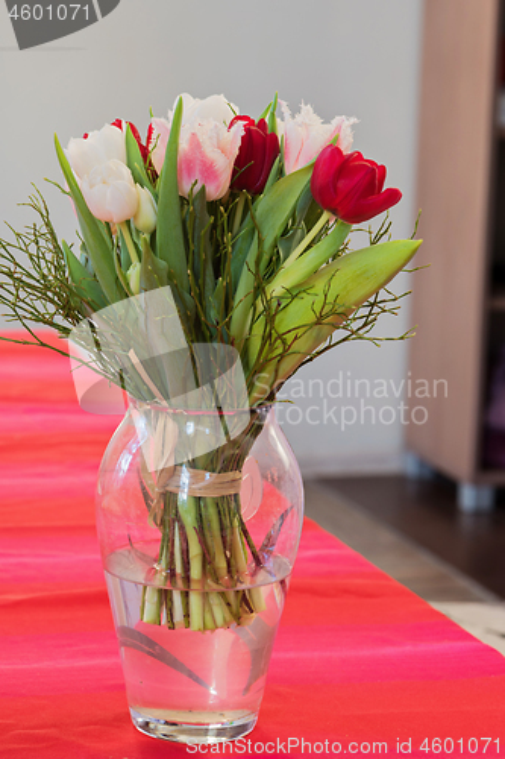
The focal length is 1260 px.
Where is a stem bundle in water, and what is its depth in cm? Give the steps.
Location: (202, 566)
Endpoints: (200, 630), (205, 498)
Size in pixels = sqrt((205 - 200)^2 + (630 - 498)^2) = 132 px
Actual size ≈ 9.9 cm
Distance = focal length * actual size / size in pixels = 1260 * 9.9 / 132 = 94.5 cm
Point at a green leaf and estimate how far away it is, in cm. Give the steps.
Location: (172, 211)
Endpoints: (179, 97), (179, 290)
Size in pixels = 290 - 97 = 193 px
Actual size ≈ 13.9 cm
Distance = focal length * actual size / size in pixels = 1260 * 13.9 / 193 = 90.7 cm
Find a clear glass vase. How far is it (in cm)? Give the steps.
Location: (197, 562)
Endpoints: (194, 741), (197, 410)
Size in pixels = sqrt((197 - 194)^2 + (741 - 410)^2) = 331 px
Actual size ≈ 25.1 cm
Distance = focal length * actual size / size in pixels = 1260 * 25.1 / 331 = 95.5 cm
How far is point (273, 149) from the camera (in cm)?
94.9
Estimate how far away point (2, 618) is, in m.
1.16
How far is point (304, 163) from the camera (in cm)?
94.9
